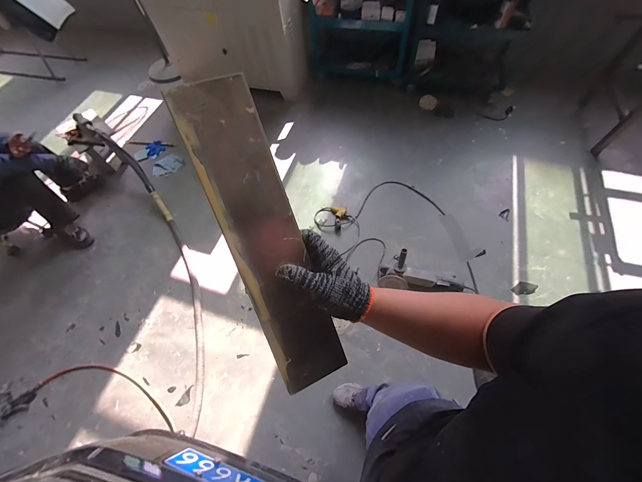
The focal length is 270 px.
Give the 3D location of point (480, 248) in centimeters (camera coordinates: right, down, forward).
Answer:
(86.4, 4.2, 147.0)

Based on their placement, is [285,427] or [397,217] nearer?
[285,427]

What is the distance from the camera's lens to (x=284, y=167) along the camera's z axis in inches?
70.71

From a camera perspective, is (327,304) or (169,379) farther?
(169,379)

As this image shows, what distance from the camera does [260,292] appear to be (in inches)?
13.07

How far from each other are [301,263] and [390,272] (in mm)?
1096

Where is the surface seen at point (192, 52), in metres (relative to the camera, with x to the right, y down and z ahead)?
(-1.028, -1.514, 2.179)

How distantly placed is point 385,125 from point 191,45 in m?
1.654

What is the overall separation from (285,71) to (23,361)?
7.599ft

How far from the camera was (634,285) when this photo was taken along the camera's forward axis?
1294 mm

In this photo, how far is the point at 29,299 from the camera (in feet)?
4.917

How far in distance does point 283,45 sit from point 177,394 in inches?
87.42

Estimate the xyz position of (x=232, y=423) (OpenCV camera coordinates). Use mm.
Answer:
(-389, 801, 1195)

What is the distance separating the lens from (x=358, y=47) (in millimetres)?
2019

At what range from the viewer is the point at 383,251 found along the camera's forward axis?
5.017 feet

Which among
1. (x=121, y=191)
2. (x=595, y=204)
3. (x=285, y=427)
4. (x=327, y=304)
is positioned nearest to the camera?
(x=327, y=304)

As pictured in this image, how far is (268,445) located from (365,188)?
145.0cm

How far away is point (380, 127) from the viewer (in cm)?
205.8

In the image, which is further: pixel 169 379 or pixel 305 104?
pixel 305 104

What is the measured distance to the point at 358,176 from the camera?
183.8 cm

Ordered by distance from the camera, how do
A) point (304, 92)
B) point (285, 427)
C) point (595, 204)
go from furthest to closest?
1. point (304, 92)
2. point (595, 204)
3. point (285, 427)

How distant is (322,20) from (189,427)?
261.0 centimetres

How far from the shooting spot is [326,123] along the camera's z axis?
216.8 centimetres
